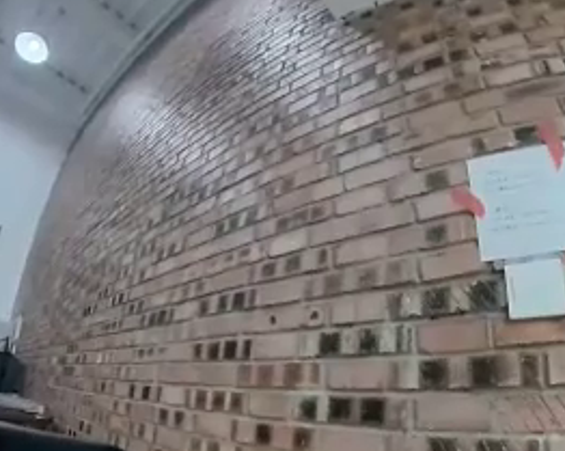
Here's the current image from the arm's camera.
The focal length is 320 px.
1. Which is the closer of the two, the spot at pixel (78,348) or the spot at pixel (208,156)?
spot at pixel (208,156)
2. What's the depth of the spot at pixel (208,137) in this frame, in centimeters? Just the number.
136.6
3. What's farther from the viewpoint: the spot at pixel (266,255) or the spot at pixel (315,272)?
spot at pixel (266,255)
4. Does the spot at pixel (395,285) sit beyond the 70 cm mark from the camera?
Nope
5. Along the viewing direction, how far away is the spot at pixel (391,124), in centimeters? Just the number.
74.9
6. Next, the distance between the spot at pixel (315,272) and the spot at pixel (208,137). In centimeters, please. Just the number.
90.1
